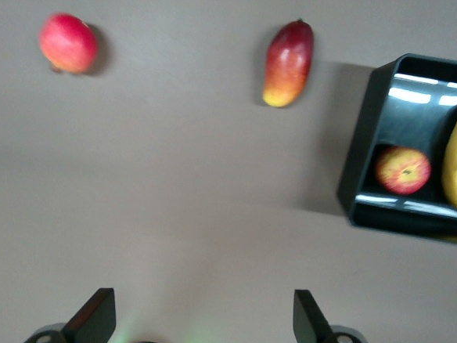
(1) Suppose the image is rotated 180 degrees. Which of the apple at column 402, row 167 or the oblong red-yellow mango-like fruit at column 289, row 57 would end up nearer the top edge?
Solution: the apple
(2) If a vertical line swept across the image from right to left, which would it hit last: the apple or the oblong red-yellow mango-like fruit at column 289, row 57?
Solution: the oblong red-yellow mango-like fruit
(3) A lid slides in horizontally and hides the oblong red-yellow mango-like fruit at column 289, row 57 only after hiding the apple. From which side of the image does it enter: right or left?
Solution: right
